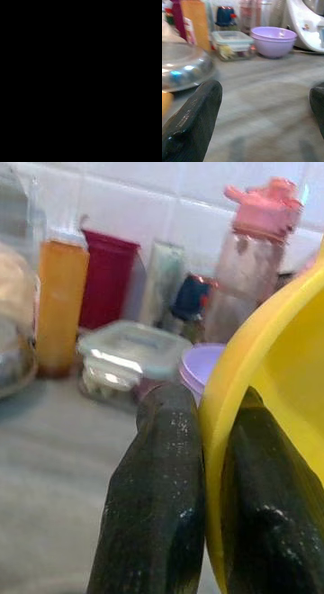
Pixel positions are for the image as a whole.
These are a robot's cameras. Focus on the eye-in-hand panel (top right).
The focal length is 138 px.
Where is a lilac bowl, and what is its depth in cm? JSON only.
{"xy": [273, 40], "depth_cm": 38.0}
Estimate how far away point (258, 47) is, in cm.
41.4
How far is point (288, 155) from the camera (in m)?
0.158
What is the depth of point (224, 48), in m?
0.367
